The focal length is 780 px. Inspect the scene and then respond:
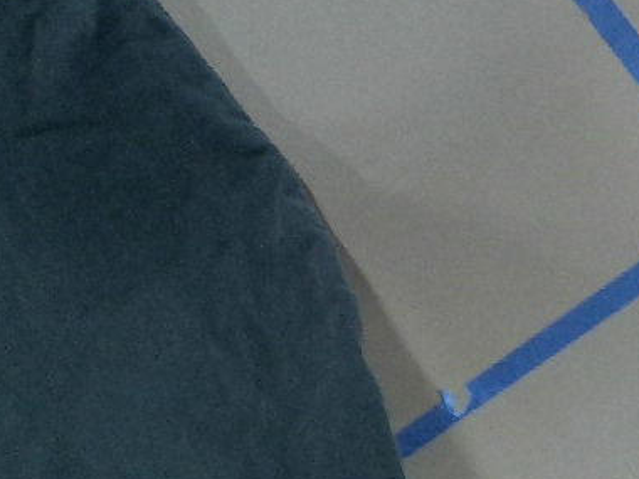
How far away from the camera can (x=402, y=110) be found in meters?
0.295

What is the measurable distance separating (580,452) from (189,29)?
22.3 centimetres

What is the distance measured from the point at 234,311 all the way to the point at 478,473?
4.28 inches

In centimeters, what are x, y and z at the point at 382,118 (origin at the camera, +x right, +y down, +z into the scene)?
(2.4, -4.6, 29.8)

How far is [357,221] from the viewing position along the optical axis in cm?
30.0

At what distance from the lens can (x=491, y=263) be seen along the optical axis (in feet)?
0.937

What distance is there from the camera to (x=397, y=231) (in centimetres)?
29.6

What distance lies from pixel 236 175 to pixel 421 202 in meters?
0.070

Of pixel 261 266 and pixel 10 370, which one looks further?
pixel 10 370

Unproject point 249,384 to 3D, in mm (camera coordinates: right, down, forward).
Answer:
(-24, 50, 269)

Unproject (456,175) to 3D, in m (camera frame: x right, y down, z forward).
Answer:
(0.051, -0.024, 0.290)

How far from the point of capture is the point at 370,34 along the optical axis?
29.8 centimetres

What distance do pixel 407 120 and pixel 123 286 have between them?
0.403 ft

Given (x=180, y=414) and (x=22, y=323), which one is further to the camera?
(x=22, y=323)

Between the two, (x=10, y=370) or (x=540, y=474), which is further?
(x=10, y=370)

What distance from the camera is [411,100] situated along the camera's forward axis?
0.294 meters

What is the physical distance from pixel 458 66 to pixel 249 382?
0.453 ft

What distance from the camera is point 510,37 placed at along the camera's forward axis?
282 millimetres

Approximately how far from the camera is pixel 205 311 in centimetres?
28.1

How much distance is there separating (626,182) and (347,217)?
0.339ft

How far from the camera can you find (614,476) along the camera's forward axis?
0.889ft
